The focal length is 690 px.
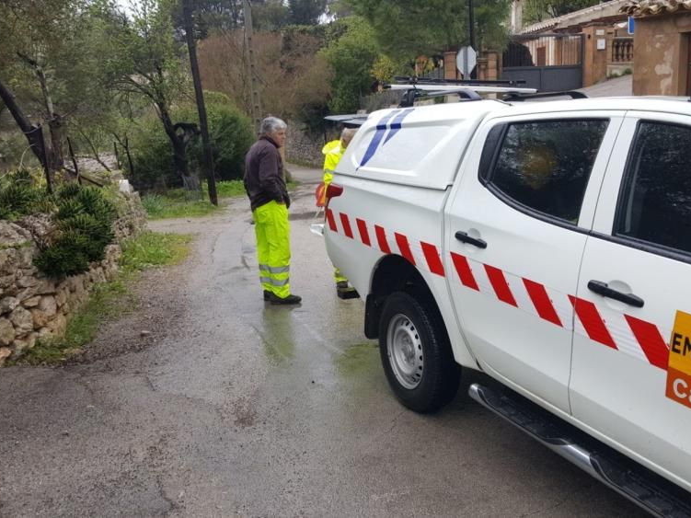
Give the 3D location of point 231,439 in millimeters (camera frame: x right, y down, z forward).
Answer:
(-662, 1052, 4068)

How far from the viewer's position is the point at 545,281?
9.40ft

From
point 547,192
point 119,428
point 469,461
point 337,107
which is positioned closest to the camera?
point 547,192

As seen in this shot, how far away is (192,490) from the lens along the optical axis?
3524 millimetres

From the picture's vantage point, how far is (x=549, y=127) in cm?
319

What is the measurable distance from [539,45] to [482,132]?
25.7 m

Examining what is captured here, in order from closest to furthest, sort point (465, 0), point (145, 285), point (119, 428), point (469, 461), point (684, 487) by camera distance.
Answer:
point (684, 487) < point (469, 461) < point (119, 428) < point (145, 285) < point (465, 0)

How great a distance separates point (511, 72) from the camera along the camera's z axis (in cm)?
2423

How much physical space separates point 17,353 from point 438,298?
3520 mm

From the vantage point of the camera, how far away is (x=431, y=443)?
384 centimetres

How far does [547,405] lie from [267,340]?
3245 millimetres

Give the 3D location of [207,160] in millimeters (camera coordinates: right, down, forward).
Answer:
(-3829, -2743, 19473)

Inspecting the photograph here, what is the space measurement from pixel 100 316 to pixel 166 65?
18128 mm

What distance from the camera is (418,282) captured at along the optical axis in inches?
161

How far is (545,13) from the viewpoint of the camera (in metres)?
36.4

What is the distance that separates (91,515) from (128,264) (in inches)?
234

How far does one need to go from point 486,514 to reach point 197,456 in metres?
1.65

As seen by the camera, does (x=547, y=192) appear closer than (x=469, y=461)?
Yes

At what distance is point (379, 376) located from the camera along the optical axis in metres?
4.87

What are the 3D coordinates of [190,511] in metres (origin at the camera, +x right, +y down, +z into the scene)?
(-0.74, 1.21, 3.35)

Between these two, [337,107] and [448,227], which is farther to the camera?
[337,107]

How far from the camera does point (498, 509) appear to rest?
3.16 m
